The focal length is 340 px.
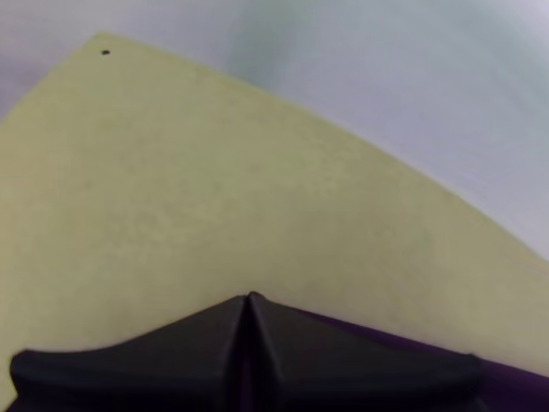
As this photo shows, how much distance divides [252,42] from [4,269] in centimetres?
29.3

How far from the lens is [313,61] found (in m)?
0.319

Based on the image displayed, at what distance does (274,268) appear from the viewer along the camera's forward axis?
0.185 meters

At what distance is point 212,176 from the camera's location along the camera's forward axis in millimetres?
202

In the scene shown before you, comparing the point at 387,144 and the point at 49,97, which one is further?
the point at 387,144

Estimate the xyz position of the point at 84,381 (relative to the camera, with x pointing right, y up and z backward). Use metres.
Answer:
(-0.025, -0.023, -0.036)

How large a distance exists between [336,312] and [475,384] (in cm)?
14.7

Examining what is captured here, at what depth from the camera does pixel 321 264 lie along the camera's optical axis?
19.6cm

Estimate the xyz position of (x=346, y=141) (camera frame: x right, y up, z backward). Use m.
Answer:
(0.057, 0.051, -0.262)

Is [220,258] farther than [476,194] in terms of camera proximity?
No

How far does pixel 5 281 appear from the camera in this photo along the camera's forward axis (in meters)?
0.127

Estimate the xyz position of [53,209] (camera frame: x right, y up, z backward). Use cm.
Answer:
(-11.8, -0.1, -15.5)

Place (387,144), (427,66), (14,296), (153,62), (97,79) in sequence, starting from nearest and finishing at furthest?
(14,296) → (97,79) → (153,62) → (427,66) → (387,144)

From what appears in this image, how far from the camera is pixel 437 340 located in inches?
7.80

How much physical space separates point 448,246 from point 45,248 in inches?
10.83

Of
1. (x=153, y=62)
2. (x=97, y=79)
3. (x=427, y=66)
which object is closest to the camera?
(x=97, y=79)

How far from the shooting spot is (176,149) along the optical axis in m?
0.202

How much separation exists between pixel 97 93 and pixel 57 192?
0.274 feet

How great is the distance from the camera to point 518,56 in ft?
0.793

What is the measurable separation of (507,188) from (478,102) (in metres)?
0.135

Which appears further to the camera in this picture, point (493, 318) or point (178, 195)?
point (493, 318)

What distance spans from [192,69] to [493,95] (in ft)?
0.952

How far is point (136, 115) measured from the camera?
0.206 meters
